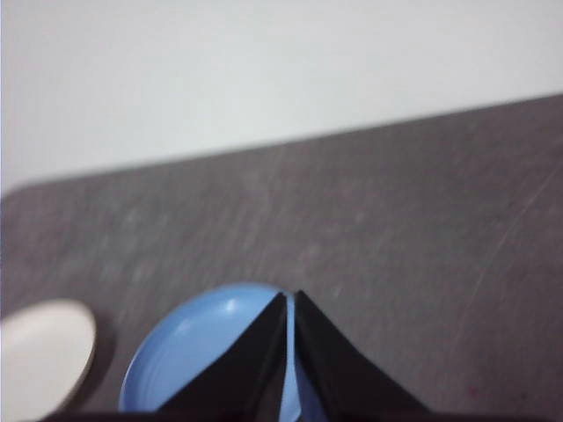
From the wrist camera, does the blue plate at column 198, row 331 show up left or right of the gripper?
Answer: Left
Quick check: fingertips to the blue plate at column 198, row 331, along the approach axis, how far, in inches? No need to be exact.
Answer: 11 inches
